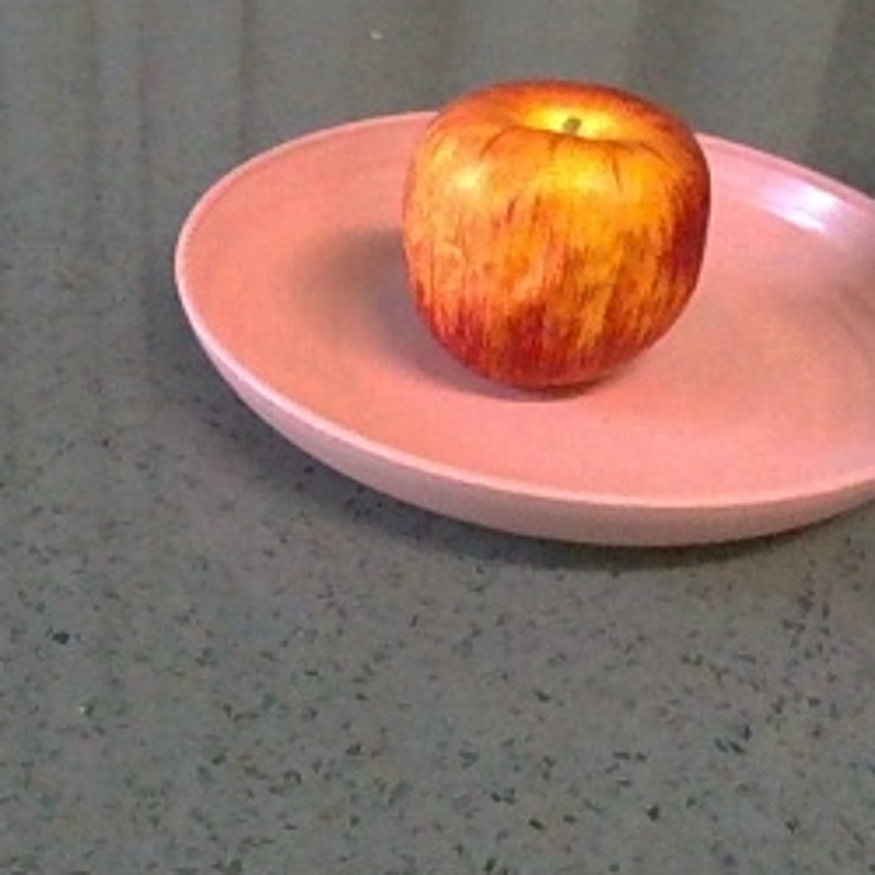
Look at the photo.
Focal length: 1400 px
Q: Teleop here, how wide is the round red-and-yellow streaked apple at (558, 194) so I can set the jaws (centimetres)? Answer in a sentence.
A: The width of the round red-and-yellow streaked apple at (558, 194) is 6.6 centimetres.
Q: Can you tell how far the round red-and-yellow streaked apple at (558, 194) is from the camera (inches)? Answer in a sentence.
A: The depth of the round red-and-yellow streaked apple at (558, 194) is 11.5 inches.
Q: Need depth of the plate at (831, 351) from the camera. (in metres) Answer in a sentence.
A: The z-distance from the camera to the plate at (831, 351) is 0.344 metres.
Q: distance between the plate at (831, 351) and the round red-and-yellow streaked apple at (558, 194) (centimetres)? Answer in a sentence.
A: Measured point to point, the plate at (831, 351) and the round red-and-yellow streaked apple at (558, 194) are 10.0 centimetres apart.
